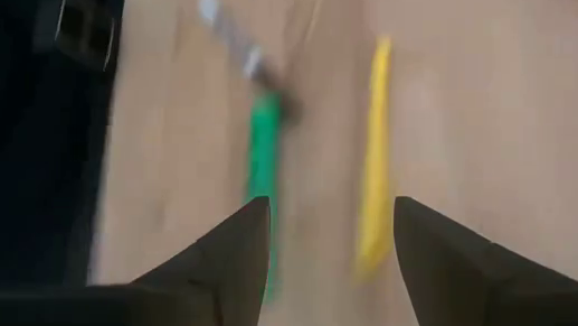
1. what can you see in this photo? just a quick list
green stick-like item, yellow stick-like item, blurry silvery and dark item, light brown surface, dark area, black gripper fingers
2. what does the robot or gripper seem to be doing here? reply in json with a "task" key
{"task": "moving over a tabletop, maybe to pick up one of the long thin objects"}
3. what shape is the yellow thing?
it's long and thin, narrowing toward its top end.
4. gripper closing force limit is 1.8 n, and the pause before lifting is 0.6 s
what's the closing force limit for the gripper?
1.8 n
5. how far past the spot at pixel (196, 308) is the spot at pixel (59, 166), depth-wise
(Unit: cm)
24.7
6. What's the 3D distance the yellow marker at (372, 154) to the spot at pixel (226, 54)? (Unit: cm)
13.6
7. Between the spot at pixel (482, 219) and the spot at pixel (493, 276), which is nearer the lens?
spot at pixel (493, 276)
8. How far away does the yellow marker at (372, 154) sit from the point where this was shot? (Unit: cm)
20.8
